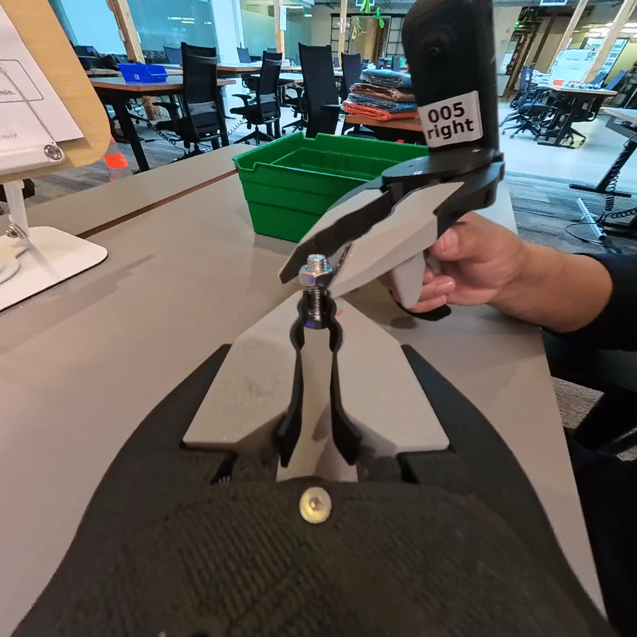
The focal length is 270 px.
camera depth of pixel (x=129, y=562): 43 millimetres.
the green bin at (x=293, y=193) depth value: 335 millimetres.
estimated depth of the silver hex nut at (x=314, y=274): 128 millimetres.
